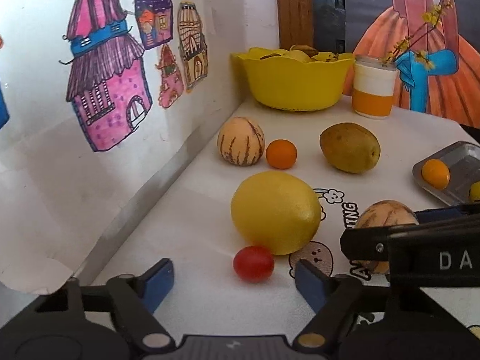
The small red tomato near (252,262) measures 2.5 cm across.
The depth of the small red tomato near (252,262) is 15.4 cm.
